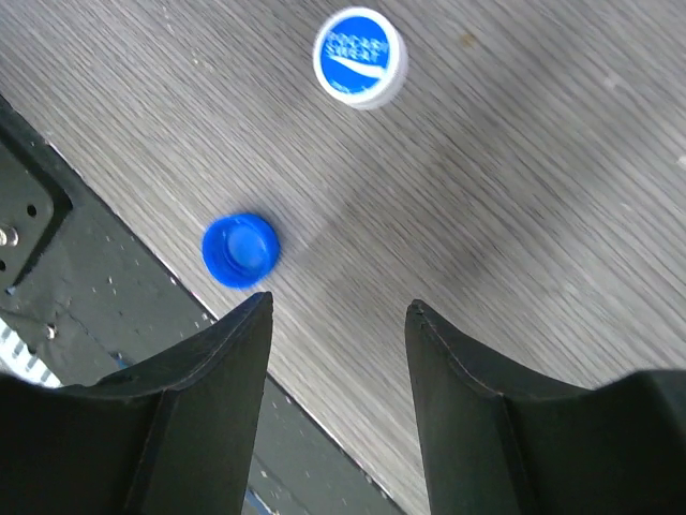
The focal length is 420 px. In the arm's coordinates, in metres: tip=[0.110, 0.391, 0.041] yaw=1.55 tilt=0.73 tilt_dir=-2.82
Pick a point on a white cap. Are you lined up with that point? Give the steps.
White cap: at (360, 53)
Going straight down, the gripper lands at: (355, 289)
Offset right in the picture ≈ 0.006 m
Offset up in the picture ≈ 0.086 m
Picture right, in the arm's axes = (cos(yaw), sin(yaw)) = (cos(1.55), sin(1.55)) = (0.021, 1.000)
Picture up, in the arm's axes = (-sin(yaw), cos(yaw)) = (-1.000, 0.021)
Move = offset right * picture right + offset up * picture up = 0.006 * (0.021, 1.000) + 0.086 * (-1.000, 0.021) = (-0.086, 0.008) m
Target = tip + move = (0.110, 0.391) + (-0.086, 0.008) = (0.024, 0.399) m
Length of the move = sqrt((-0.086)^2 + 0.008^2) = 0.086 m
Lined up (within 0.02 m)? 0.086 >= 0.02, so no
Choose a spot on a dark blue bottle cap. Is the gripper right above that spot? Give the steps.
Dark blue bottle cap: at (241, 247)
Going straight down, the gripper lands at: (355, 289)
Offset right in the picture ≈ -0.048 m
Offset up in the picture ≈ 0.016 m
Picture right, in the arm's axes = (cos(yaw), sin(yaw)) = (cos(1.55), sin(1.55)) = (0.021, 1.000)
Picture up, in the arm's axes = (-sin(yaw), cos(yaw)) = (-1.000, 0.021)
Move = offset right * picture right + offset up * picture up = -0.048 * (0.021, 1.000) + 0.016 * (-1.000, 0.021) = (-0.017, -0.048) m
Target = tip + move = (0.110, 0.391) + (-0.017, -0.048) = (0.093, 0.343) m
Length of the move = sqrt((-0.017)^2 + (-0.048)^2) = 0.051 m
Lined up (within 0.02 m)? 0.051 >= 0.02, so no
